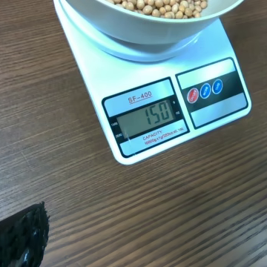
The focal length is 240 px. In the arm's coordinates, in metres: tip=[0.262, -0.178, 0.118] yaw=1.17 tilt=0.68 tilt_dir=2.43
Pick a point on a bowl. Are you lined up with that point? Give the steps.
Bowl: at (142, 37)
Where the gripper would land, going straight down: (130, 196)
Offset right in the image ≈ -0.003 m
Offset up in the image ≈ 0.112 m
Image right, in the arm's axes = (cos(yaw), sin(yaw)) = (cos(1.17), sin(1.17)) = (0.390, 0.921)
Image up, in the arm's axes = (-sin(yaw), cos(yaw)) = (-0.921, 0.390)
Move = offset right × image right + offset up × image up = -0.003 × (0.390, 0.921) + 0.112 × (-0.921, 0.390) = (-0.104, 0.041) m
Goal = tip + move = (0.262, -0.178) + (-0.104, 0.041) = (0.158, -0.137) m
Length of the move = √((-0.104)² + 0.041²) = 0.112 m
Lined up (within 0.02 m)? 0.112 ≥ 0.02, so no
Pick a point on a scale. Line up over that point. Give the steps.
Scale: at (216, 111)
Where the gripper would land, going straight down: (130, 196)
Offset right in the image ≈ 0.080 m
Offset up in the image ≈ 0.082 m
Image right, in the arm's axes = (cos(yaw), sin(yaw)) = (cos(1.17), sin(1.17)) = (0.390, 0.921)
Image up, in the arm's axes = (-sin(yaw), cos(yaw)) = (-0.921, 0.390)
Move = offset right × image right + offset up × image up = 0.080 × (0.390, 0.921) + 0.082 × (-0.921, 0.390) = (-0.044, 0.106) m
Goal = tip + move = (0.262, -0.178) + (-0.044, 0.106) = (0.218, -0.072) m
Length of the move = √((-0.044)² + 0.106²) = 0.115 m
Lined up to begin with (within 0.02 m)? 0.115 ≥ 0.02, so no
